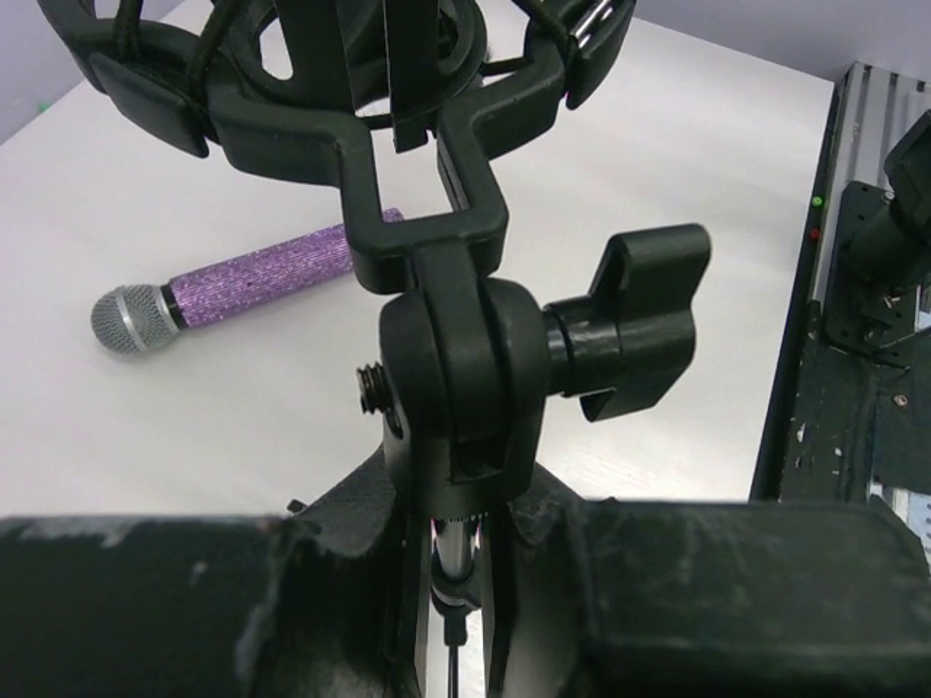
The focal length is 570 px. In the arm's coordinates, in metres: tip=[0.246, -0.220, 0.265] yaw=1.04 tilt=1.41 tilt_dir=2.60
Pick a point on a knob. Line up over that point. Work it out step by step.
Knob: pixel (621, 341)
Going straight down, the gripper lands at: (453, 422)
Error right in the image ≈ 0.020 m
Error up in the image ≈ -0.021 m (measured in the arm's xy plane; from this camera angle, the point appears above the landing spot)
Image right, in the arm's axes = (cos(yaw), sin(yaw)) = (cos(1.04), sin(1.04)) = (0.506, 0.862)
Image up, in the arm's axes = (-sin(yaw), cos(yaw)) = (-0.862, 0.506)
Move = error right · image right + error up · image up = 0.020 · (0.506, 0.862) + (-0.021) · (-0.862, 0.506) = (0.028, 0.007) m
Goal = tip + move = (0.246, -0.220) + (0.028, 0.007) = (0.274, -0.213) m
Length of the move = √(0.028² + 0.007²) = 0.029 m
Lined up before the move (within 0.02 m)? 0.029 ≥ 0.02, so no
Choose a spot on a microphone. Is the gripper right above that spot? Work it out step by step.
Microphone: pixel (137, 319)
Going straight down, the gripper lands at: (453, 422)
Error right in the image ≈ -0.214 m
Error up in the image ≈ 0.160 m
Image right, in the arm's axes = (cos(yaw), sin(yaw)) = (cos(1.04), sin(1.04)) = (0.506, 0.862)
Image up, in the arm's axes = (-sin(yaw), cos(yaw)) = (-0.862, 0.506)
Move = error right · image right + error up · image up = -0.214 · (0.506, 0.862) + 0.160 · (-0.862, 0.506) = (-0.246, -0.104) m
Goal = tip + move = (0.246, -0.220) + (-0.246, -0.104) = (0.000, -0.324) m
Length of the move = √((-0.246)² + (-0.104)²) = 0.267 m
Lined up (within 0.02 m)? 0.267 ≥ 0.02, so no
